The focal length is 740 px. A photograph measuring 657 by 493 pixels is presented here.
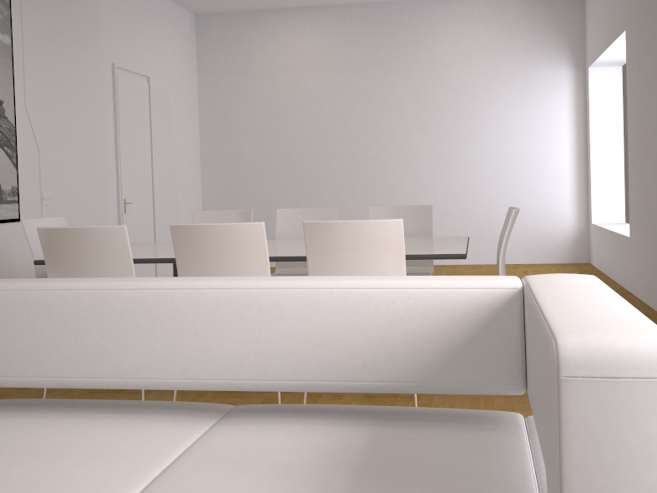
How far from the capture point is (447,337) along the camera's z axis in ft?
5.65

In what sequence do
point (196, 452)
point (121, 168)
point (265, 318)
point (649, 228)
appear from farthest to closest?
point (121, 168) → point (649, 228) → point (265, 318) → point (196, 452)

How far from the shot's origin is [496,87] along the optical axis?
9.43 metres

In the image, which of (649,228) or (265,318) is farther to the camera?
(649,228)

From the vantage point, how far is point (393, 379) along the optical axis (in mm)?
1742

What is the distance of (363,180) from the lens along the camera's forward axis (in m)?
9.87

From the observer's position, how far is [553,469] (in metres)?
1.10

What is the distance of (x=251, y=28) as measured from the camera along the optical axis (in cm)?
999

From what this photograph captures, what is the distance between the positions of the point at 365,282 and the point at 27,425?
0.89 metres

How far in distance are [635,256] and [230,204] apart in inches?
218

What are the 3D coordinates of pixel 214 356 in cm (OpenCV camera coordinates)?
(-28, 27, 183)

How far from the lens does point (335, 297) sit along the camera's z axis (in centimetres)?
179

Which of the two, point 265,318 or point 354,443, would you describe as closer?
point 354,443

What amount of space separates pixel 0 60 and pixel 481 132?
232 inches

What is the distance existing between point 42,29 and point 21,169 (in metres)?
1.25

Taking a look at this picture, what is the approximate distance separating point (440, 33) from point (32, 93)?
211 inches

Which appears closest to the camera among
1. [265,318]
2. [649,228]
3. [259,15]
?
[265,318]

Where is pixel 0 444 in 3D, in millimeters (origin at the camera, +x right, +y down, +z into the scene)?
(-738, 443, 1725)

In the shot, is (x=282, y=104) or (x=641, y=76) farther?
(x=282, y=104)

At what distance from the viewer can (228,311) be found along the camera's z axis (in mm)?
1836

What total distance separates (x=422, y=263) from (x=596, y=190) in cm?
464

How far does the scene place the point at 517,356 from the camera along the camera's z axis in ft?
5.54

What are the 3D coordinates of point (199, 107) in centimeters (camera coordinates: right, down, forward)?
(-179, -193, 1024)
